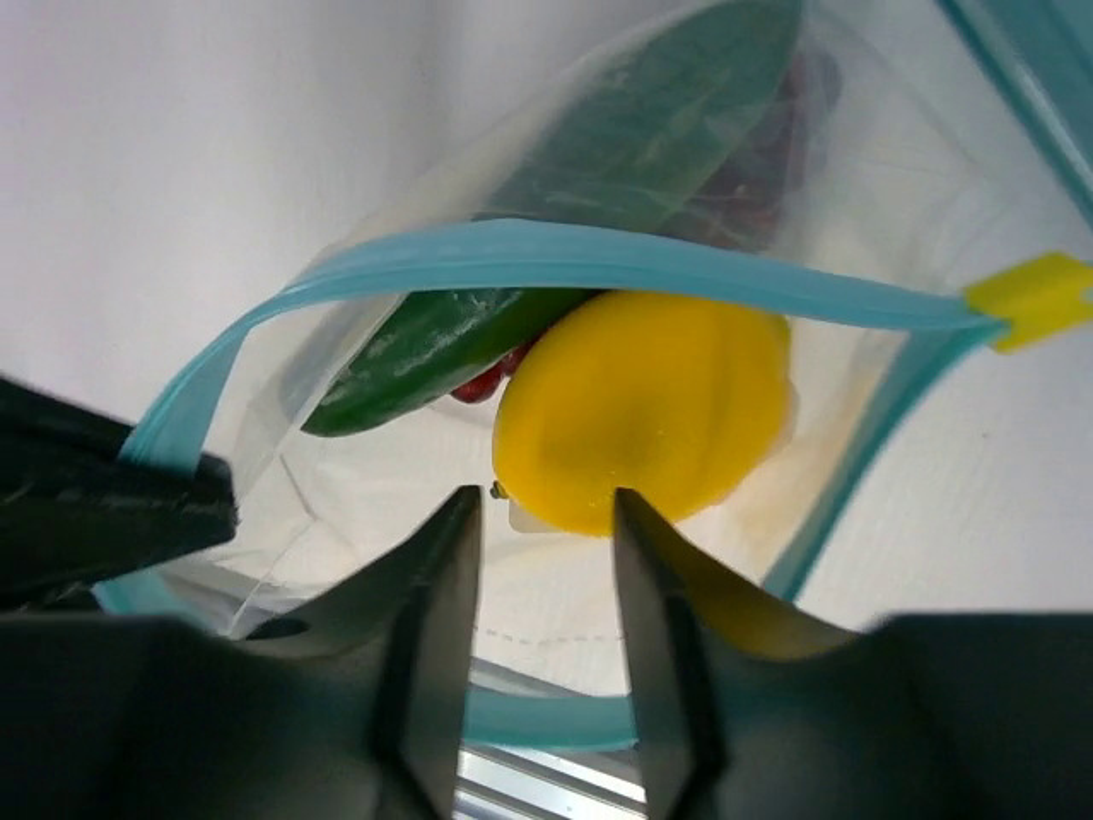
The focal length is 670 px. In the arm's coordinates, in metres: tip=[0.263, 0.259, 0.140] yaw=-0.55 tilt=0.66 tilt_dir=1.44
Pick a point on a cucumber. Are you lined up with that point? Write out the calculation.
Cucumber: at (446, 332)
Spot straight below the gripper: (581, 460)
Gap right in the image: about -0.036 m
Gap up in the image: about 0.033 m
Image right, in the arm's axes = (cos(yaw), sin(yaw)) = (cos(-0.55), sin(-0.55)) = (0.853, -0.523)
Image up, in the arm's axes = (-sin(yaw), cos(yaw)) = (0.523, 0.853)
Move = gap right * image right + gap up * image up = -0.036 * (0.853, -0.523) + 0.033 * (0.523, 0.853) = (-0.013, 0.047) m
Goal = tip + move = (0.263, 0.259) + (-0.013, 0.047) = (0.250, 0.306) m
Length of the move = sqrt((-0.013)^2 + 0.047^2) = 0.049 m
Lined up (within 0.02 m)? 0.049 >= 0.02, so no
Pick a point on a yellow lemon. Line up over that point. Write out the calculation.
Yellow lemon: at (658, 393)
Spot straight below the gripper: (581, 460)
Gap right in the image: about 0.019 m
Gap up in the image: about 0.019 m
Image right, in the arm's axes = (cos(yaw), sin(yaw)) = (cos(-0.55), sin(-0.55)) = (0.853, -0.523)
Image up, in the arm's axes = (-sin(yaw), cos(yaw)) = (0.523, 0.853)
Move = gap right * image right + gap up * image up = 0.019 * (0.853, -0.523) + 0.019 * (0.523, 0.853) = (0.026, 0.006) m
Goal = tip + move = (0.263, 0.259) + (0.026, 0.006) = (0.289, 0.265) m
Length of the move = sqrt(0.026^2 + 0.006^2) = 0.027 m
Lined up before the move (within 0.02 m)? 0.027 >= 0.02, so no
